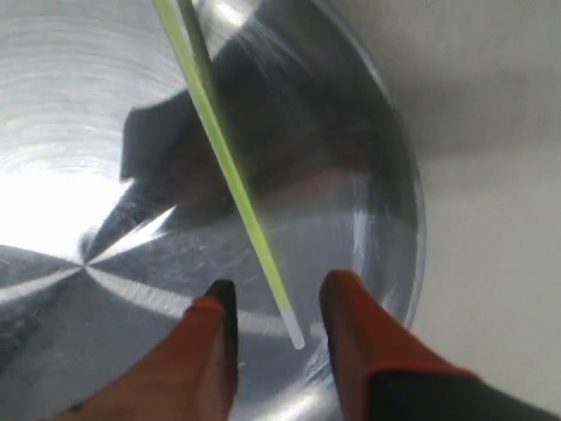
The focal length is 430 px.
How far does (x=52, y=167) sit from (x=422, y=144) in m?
0.14

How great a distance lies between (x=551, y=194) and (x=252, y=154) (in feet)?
0.41

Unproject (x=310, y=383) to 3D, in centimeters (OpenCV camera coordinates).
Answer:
(1.4, 8.4, 19.0)

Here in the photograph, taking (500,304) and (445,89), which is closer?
(445,89)

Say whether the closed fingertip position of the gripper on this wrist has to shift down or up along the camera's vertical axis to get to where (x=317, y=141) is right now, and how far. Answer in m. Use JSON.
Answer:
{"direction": "up", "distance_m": 0.052}

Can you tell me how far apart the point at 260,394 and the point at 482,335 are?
10.3 cm

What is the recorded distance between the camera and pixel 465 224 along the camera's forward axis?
7.12 inches

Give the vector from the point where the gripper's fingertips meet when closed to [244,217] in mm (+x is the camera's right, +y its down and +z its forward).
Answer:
(-15, -24, 47)

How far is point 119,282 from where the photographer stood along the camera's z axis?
0.17 meters

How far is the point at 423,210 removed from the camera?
0.17m

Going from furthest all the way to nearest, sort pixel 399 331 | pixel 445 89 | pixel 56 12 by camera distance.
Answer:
pixel 445 89, pixel 56 12, pixel 399 331

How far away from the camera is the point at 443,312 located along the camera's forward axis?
19.2 centimetres

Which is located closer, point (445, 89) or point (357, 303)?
point (357, 303)

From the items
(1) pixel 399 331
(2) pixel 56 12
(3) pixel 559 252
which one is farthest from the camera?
(3) pixel 559 252

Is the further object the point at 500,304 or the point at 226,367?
the point at 500,304

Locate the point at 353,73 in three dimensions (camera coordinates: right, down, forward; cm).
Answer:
(2.7, -4.3, 15.6)

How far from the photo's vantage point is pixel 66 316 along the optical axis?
17.0cm

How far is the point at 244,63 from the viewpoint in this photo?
151mm

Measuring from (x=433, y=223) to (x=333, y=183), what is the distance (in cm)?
4.7

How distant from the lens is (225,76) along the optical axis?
152 mm

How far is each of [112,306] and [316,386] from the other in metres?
0.09

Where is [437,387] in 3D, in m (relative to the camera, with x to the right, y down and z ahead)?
(0.025, 0.031, 0.069)

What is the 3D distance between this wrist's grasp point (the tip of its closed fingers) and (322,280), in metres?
0.06

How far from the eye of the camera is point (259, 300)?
0.18 m

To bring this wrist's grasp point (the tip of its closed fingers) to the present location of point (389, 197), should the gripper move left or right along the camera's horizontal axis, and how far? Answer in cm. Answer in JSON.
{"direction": "right", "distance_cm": 4.1}

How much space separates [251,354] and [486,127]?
0.13m

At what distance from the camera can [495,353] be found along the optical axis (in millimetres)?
202
